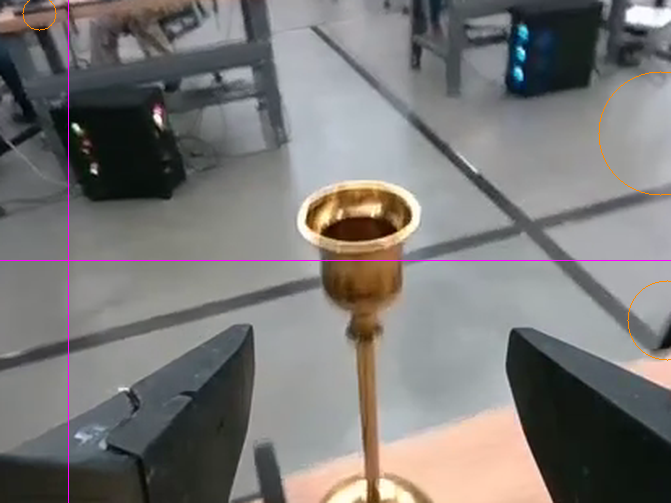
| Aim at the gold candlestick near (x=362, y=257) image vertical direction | Up |
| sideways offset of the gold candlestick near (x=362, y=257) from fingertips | Left 0.3 centimetres |
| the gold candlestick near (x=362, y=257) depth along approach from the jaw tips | 3.3 centimetres |
